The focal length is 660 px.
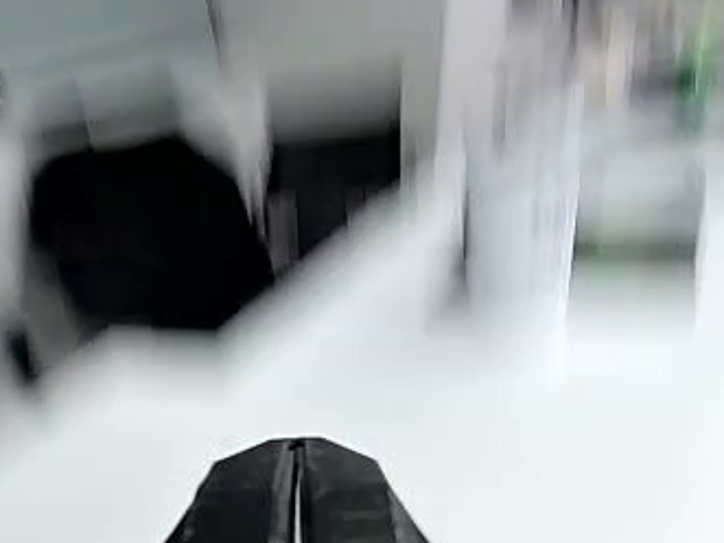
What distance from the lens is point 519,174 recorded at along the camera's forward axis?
52.4cm

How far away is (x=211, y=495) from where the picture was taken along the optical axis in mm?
73

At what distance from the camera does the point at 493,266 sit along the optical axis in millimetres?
559

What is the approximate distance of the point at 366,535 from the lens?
0.066 m

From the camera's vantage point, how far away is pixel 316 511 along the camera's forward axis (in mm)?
69
